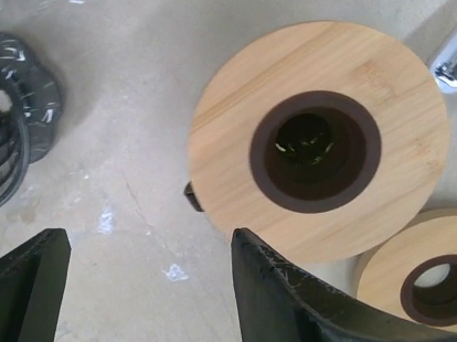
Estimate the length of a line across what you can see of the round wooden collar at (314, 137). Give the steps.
Real size ~ 11.9 cm
Edges: (204, 91), (434, 187)
Size in the image = sqrt((434 - 204)**2 + (187 - 91)**2) = 249 px
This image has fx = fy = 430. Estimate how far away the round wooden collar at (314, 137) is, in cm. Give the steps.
Depth = focal length * real size / size in the image = 430 * 11.9 / 249 = 20.6 cm
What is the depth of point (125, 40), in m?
0.285
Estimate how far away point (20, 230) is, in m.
0.344
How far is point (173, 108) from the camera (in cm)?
29.8
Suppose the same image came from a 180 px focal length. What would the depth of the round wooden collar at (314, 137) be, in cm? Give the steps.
Depth = focal length * real size / size in the image = 180 * 11.9 / 249 = 8.6 cm
